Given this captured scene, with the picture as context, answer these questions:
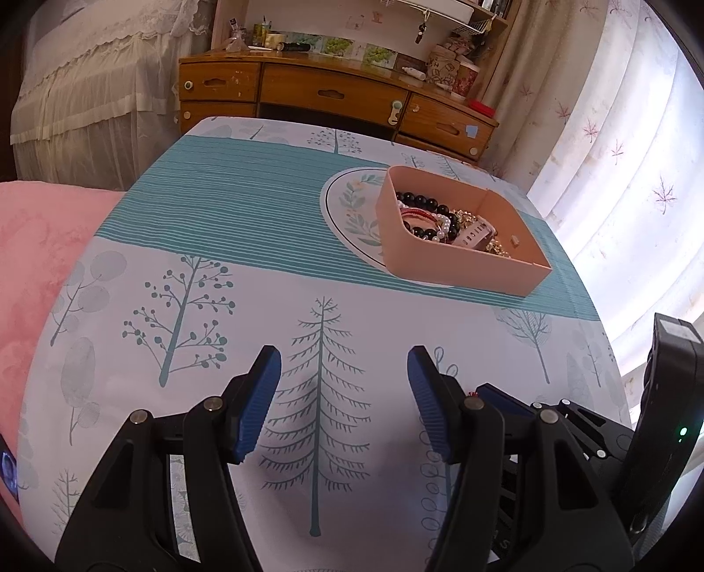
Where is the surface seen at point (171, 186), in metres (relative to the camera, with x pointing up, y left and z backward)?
(0.099, 0.187, -0.237)

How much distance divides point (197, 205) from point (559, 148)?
861 mm

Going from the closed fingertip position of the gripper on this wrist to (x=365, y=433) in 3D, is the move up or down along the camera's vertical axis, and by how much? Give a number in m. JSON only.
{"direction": "down", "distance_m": 0.056}

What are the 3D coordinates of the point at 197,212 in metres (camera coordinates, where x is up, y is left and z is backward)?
(0.061, 0.137, -0.220)

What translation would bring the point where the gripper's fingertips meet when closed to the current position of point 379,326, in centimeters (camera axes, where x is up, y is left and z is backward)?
(0.1, -2.5, -6.0)

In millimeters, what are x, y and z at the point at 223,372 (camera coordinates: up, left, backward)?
(-56, 73, -144)

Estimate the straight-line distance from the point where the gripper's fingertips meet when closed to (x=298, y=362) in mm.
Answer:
45

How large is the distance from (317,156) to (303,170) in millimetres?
45

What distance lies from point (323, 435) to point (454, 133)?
3.265 ft

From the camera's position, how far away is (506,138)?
821mm

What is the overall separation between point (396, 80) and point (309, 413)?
3.083 feet

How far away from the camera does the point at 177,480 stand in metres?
0.095

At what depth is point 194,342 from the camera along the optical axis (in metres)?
0.150

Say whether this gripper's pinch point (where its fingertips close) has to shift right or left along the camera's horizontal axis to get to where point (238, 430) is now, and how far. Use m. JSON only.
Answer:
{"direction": "left", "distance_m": 0.033}

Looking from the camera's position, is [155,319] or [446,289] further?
[446,289]

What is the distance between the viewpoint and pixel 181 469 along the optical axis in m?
0.099

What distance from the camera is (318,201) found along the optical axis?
0.266 meters

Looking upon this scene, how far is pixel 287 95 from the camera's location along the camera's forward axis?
0.749m

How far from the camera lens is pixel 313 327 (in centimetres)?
17.9

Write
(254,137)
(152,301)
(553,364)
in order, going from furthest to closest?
1. (254,137)
2. (553,364)
3. (152,301)

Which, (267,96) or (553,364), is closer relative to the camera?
(553,364)

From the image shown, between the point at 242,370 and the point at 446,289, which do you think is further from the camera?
the point at 446,289

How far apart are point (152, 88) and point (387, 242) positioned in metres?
1.216

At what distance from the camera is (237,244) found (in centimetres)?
20.8

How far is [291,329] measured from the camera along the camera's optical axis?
17.4cm

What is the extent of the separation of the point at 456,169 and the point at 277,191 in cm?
33.7

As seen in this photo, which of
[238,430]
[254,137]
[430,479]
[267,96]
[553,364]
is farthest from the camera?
[267,96]
